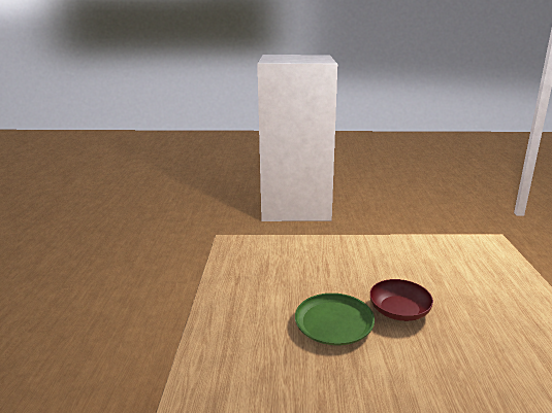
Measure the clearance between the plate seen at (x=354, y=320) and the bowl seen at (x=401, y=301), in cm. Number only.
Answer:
0.9
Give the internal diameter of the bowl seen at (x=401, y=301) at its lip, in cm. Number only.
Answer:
14.1
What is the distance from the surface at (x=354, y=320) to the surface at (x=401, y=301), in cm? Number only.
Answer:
14.2
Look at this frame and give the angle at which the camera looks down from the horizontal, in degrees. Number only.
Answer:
24
